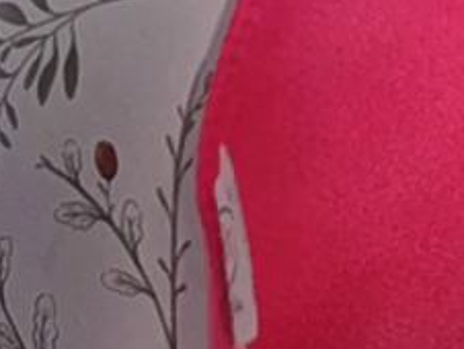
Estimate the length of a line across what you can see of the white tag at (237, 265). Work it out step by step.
Actual size ≈ 3.7 cm
Edges: (223, 148), (248, 346)
Size in the image = √((248 − 223)² + (346 − 148)²) = 200 px
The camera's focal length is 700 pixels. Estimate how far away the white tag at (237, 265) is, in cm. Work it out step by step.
Distance from the camera = focal length × actual size / size in the image = 700 × 3.7 / 200 = 12.9 cm
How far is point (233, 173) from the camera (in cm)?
12.6
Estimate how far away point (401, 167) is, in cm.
11.0
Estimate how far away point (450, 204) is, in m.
0.105
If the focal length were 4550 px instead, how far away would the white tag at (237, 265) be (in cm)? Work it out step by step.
Distance from the camera = focal length × actual size / size in the image = 4550 × 3.7 / 200 = 84.2 cm
